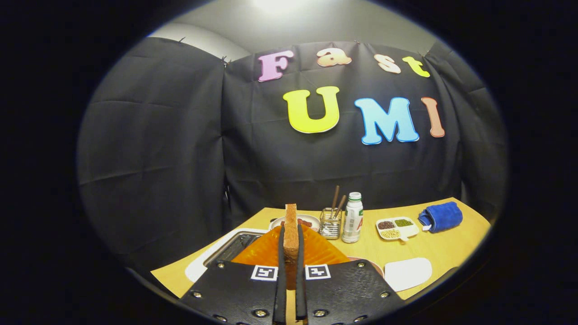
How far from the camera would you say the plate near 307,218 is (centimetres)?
65 centimetres
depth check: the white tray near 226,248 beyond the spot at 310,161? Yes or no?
No
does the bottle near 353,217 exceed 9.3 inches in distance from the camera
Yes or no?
Yes
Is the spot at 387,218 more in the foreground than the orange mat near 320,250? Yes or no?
No
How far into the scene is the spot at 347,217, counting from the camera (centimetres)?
43 centimetres
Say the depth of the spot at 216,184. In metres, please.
0.90 metres
